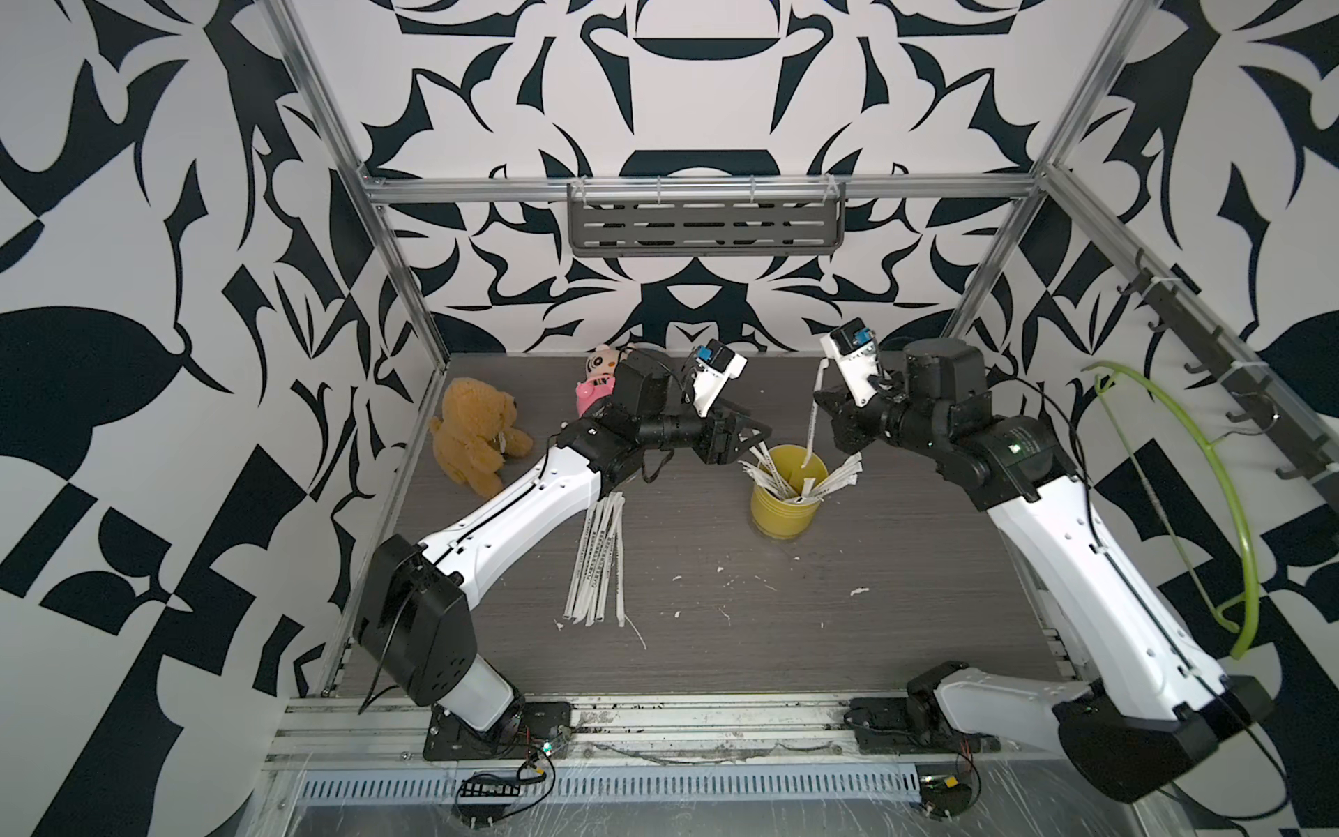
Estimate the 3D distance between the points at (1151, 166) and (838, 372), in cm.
58.4
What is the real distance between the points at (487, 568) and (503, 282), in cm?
80.1
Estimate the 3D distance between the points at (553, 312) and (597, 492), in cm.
70.7
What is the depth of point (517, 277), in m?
1.11
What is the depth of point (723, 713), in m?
0.78
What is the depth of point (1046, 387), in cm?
94.0
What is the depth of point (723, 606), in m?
0.87
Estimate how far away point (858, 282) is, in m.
1.14
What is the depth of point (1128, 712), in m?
0.41
